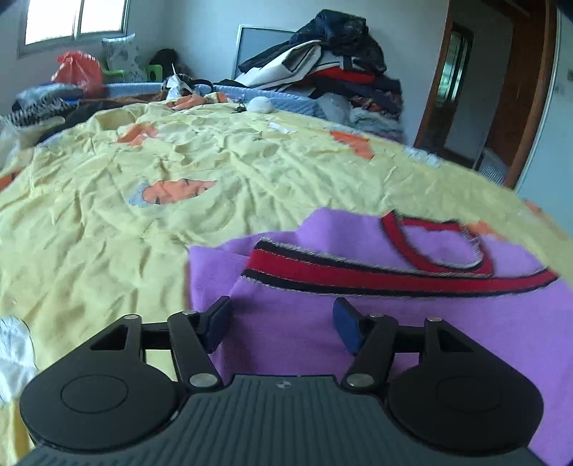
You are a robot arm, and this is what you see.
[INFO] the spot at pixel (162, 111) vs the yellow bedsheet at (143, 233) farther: the spot at pixel (162, 111)
